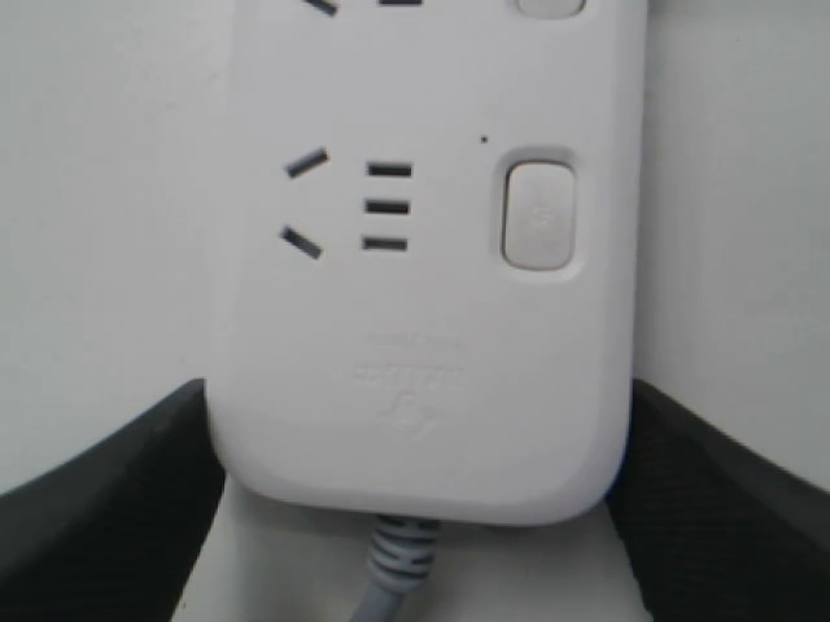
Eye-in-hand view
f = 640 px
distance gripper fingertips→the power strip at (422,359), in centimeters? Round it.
3 cm.

